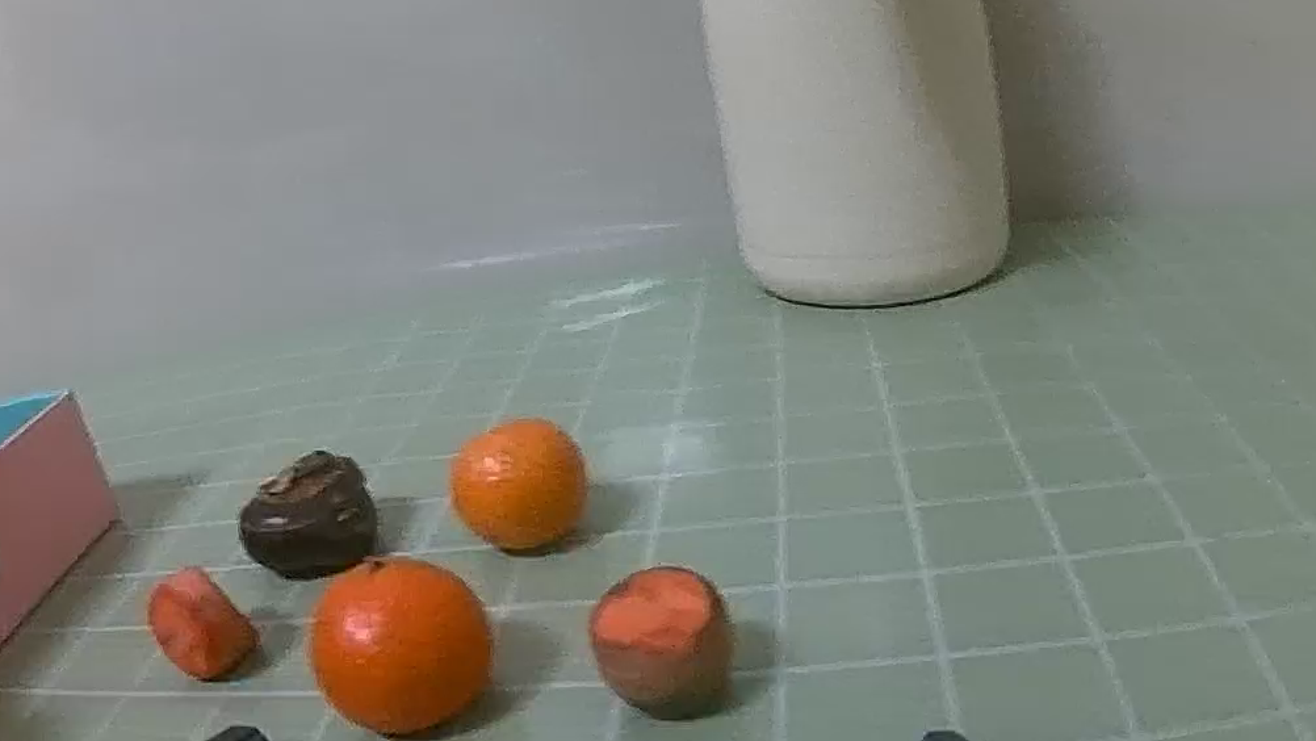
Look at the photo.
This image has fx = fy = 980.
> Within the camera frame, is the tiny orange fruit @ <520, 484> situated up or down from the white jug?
Down
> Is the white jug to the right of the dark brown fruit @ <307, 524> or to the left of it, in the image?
Right
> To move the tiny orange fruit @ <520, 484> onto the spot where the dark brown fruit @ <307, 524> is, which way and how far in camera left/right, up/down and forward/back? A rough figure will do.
0.07m left, 0.01m down, 0.02m forward
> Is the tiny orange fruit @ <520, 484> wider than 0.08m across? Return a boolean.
False
